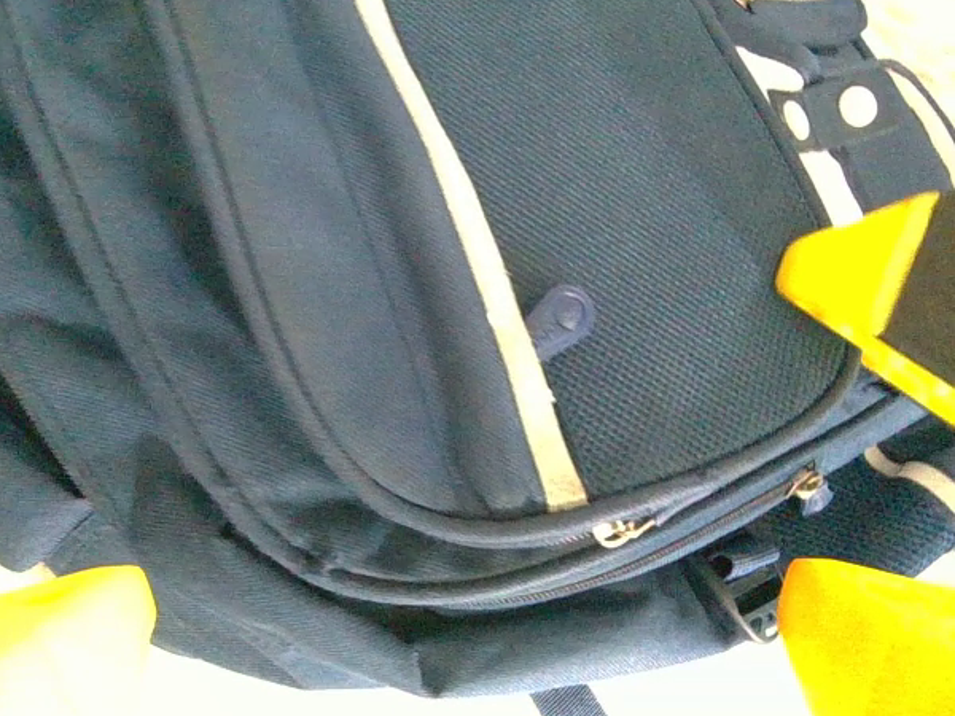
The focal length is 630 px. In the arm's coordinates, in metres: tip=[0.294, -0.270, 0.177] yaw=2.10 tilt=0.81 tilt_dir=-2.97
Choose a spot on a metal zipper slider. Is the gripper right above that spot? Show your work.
Metal zipper slider: at (613, 535)
Where the gripper would land: (373, 579)
Error right in the image: about 0.060 m
Error up in the image: about 0.010 m
Image right, in the arm's axes = (cos(yaw), sin(yaw)) = (cos(2.10), sin(2.10)) = (-0.505, 0.863)
Image up, in the arm's axes = (-sin(yaw), cos(yaw)) = (-0.863, -0.505)
Move = error right * image right + error up * image up = 0.060 * (-0.505, 0.863) + 0.010 * (-0.863, -0.505) = (-0.039, 0.047) m
Goal = tip + move = (0.294, -0.270) + (-0.039, 0.047) = (0.255, -0.223) m
Length of the move = sqrt((-0.039)^2 + 0.047^2) = 0.061 m
Lined up (within 0.02 m)? 0.061 >= 0.02, so no
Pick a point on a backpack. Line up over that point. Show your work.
Backpack: at (366, 320)
Where the gripper would land: (373, 579)
Error right in the image: about -0.007 m
Error up in the image: about 0.055 m
Image right, in the arm's axes = (cos(yaw), sin(yaw)) = (cos(2.10), sin(2.10)) = (-0.505, 0.863)
Image up, in the arm's axes = (-sin(yaw), cos(yaw)) = (-0.863, -0.505)
Move = error right * image right + error up * image up = -0.007 * (-0.505, 0.863) + 0.055 * (-0.863, -0.505) = (-0.044, -0.034) m
Goal = tip + move = (0.294, -0.270) + (-0.044, -0.034) = (0.250, -0.304) m
Length of the move = sqrt((-0.044)^2 + (-0.034)^2) = 0.056 m
Lined up before the move (within 0.02 m)? 0.056 >= 0.02, so no
